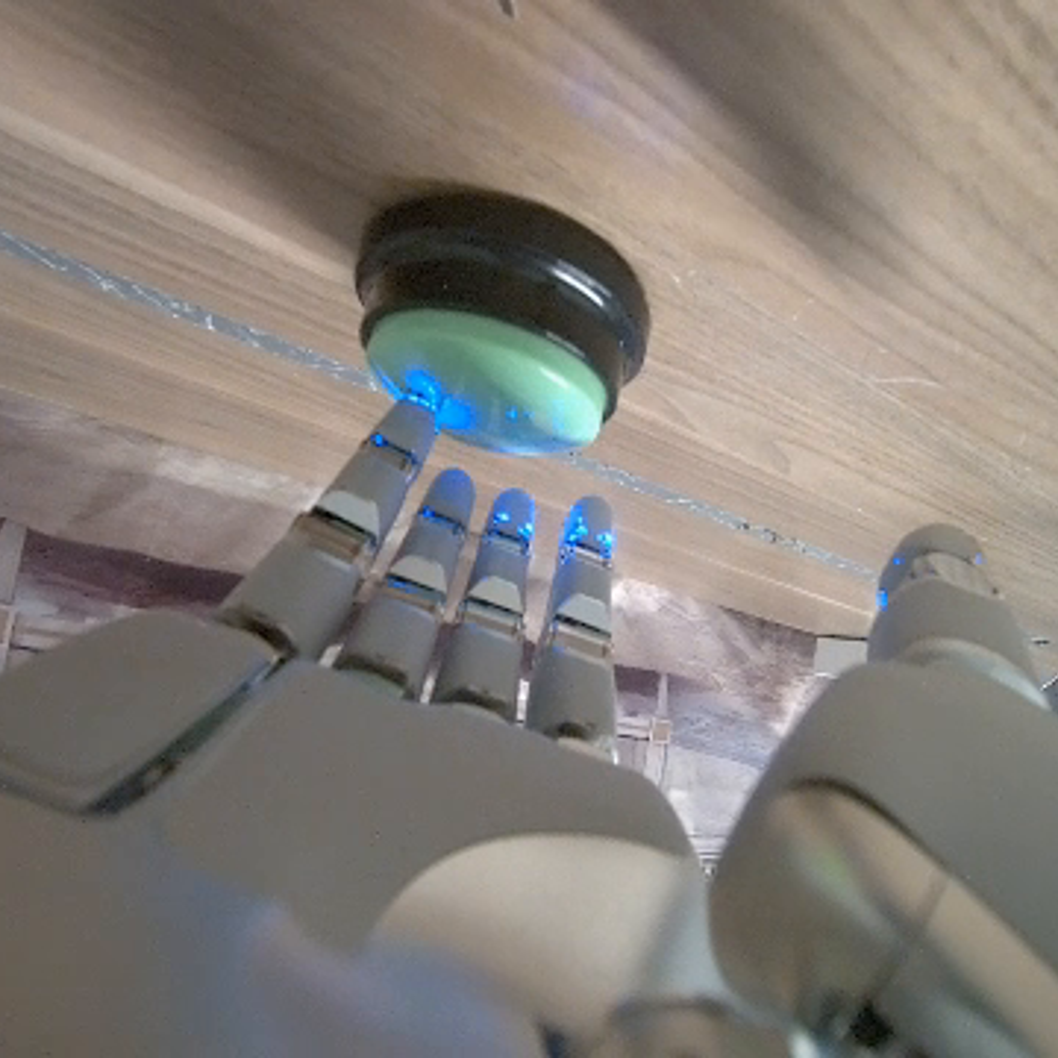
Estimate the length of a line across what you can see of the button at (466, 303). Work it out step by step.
Physical size ≈ 7.3 cm
Edges: (359, 250), (627, 384)
Size in the image = √((627 − 359)² + (384 − 250)²) = 300 px
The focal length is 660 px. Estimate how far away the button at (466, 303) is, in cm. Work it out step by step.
Distance = focal length × physical size ÷ size in the image = 660 × 7.3 ÷ 300 = 16.1 cm
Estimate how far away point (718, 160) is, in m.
0.132
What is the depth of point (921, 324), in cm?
17.1
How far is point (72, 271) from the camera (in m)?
0.236
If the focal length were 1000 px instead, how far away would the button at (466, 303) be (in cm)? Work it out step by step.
Distance = focal length × physical size ÷ size in the image = 1000 × 7.3 ÷ 300 = 24.3 cm
